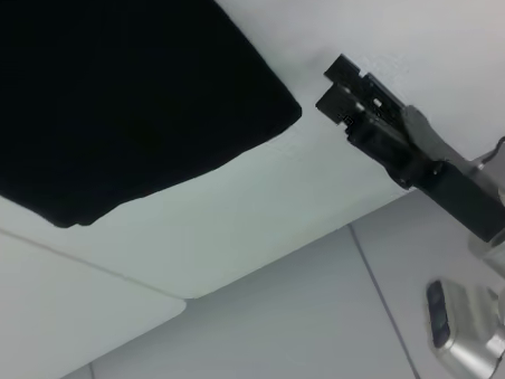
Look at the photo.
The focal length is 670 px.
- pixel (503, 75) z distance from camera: 62.7 centimeters
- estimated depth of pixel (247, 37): 47.5 centimeters
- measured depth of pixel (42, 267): 64.6 centimeters
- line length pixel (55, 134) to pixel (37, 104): 3.6 centimeters
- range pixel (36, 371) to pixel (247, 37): 57.7 centimeters
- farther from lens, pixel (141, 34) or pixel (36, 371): pixel (36, 371)
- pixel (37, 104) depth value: 45.7 centimeters
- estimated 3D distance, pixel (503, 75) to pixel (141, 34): 35.6 centimeters
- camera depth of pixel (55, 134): 48.8 centimeters
